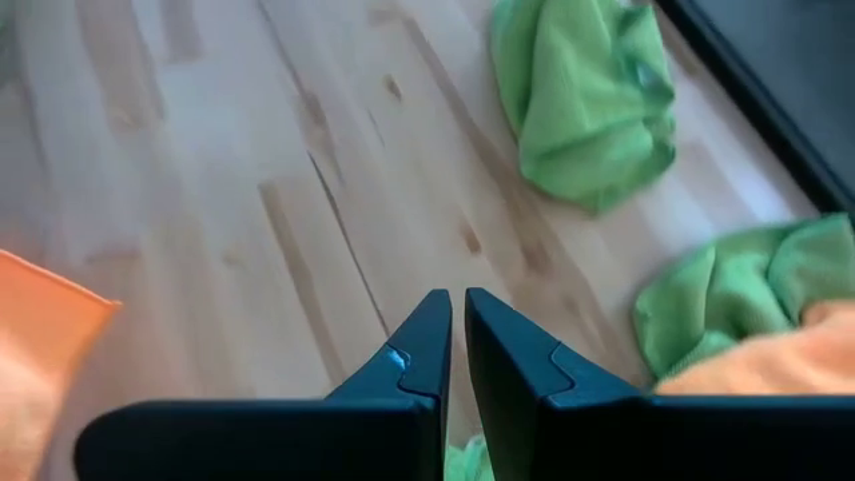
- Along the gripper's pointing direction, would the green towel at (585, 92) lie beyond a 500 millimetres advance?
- nope
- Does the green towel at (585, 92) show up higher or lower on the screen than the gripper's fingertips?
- higher
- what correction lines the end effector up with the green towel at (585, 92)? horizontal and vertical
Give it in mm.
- right 106 millimetres, then up 44 millimetres
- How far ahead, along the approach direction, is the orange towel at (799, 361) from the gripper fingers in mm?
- ~108 millimetres
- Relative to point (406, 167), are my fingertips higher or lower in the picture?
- lower
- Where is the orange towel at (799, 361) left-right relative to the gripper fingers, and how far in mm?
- right 202 millimetres
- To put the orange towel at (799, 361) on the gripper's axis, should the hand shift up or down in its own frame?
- down
